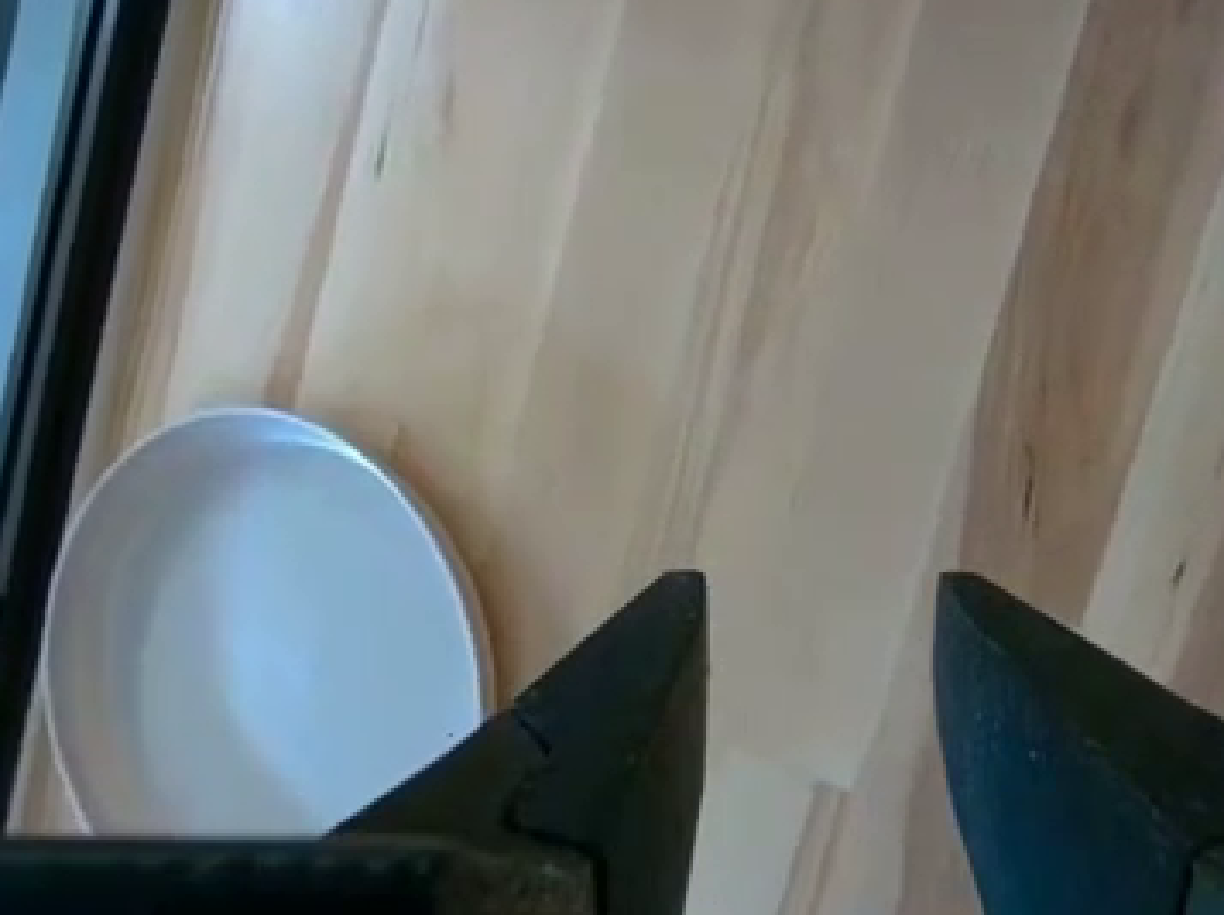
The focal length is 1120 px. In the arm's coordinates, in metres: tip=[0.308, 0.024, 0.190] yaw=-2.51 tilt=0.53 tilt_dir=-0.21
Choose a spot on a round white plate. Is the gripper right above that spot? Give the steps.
Round white plate: at (265, 663)
Going straight down, the gripper lands at: (1053, 529)
Offset right in the image ≈ -0.266 m
Offset up in the image ≈ -0.051 m
Image right, in the arm's axes = (cos(yaw), sin(yaw)) = (cos(-2.51), sin(-2.51)) = (-0.807, -0.590)
Image up, in the arm's axes = (-sin(yaw), cos(yaw)) = (0.590, -0.807)
Move = offset right × image right + offset up × image up = -0.266 × (-0.807, -0.590) + (-0.051) × (0.590, -0.807) = (0.185, 0.198) m
Target = tip + move = (0.308, 0.024) + (0.185, 0.198) = (0.493, 0.222) m
Length of the move = √(0.185² + 0.198²) = 0.271 m
Lined up (within 0.02 m)? 0.271 ≥ 0.02, so no
